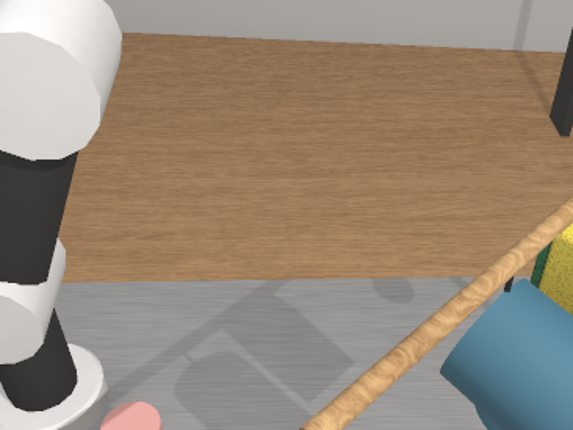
Work out which of the mug @ 547,383 and the spot at 72,418 is closer to the camera.
The mug @ 547,383.
For my depth test, please say which of the spot at 445,205 and the spot at 96,385 is the farther object.
The spot at 445,205.
From this vantage point, how far off is the spot at 291,405? Roughly is fine. Write numbers in words.
Seventy-five centimetres.
Would the spot at 238,230 be more than 100 centimetres from the camera in this shot?
Yes.
From the viewpoint of this shot, is the spot at 398,236 under 500 centimetres away?
Yes.
What is the depth value of the spot at 61,372? Roughly is fine. Write numbers in words.
Seventy centimetres.
